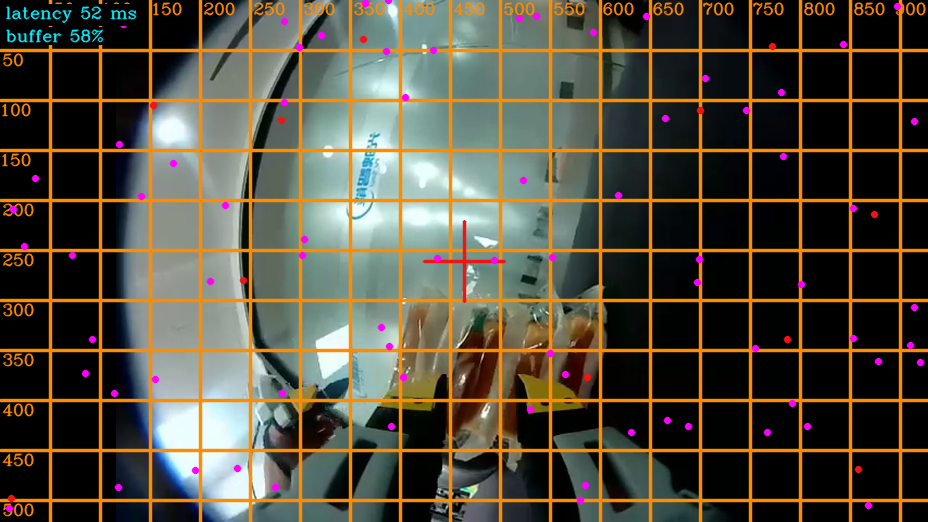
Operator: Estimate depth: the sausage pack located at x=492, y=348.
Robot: 0.162m
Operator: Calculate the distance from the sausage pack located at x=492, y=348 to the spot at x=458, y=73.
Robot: 0.609m
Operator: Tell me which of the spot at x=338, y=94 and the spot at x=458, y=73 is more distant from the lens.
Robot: The spot at x=338, y=94
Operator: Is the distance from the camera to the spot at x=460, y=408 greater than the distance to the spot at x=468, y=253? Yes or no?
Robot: No
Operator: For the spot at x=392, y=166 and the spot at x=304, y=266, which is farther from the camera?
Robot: The spot at x=304, y=266
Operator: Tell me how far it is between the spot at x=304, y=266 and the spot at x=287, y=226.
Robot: 0.193m
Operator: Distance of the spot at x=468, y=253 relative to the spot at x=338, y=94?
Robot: 0.723m
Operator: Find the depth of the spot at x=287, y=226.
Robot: 0.652m
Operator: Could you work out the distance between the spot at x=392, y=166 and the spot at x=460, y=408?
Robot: 0.534m
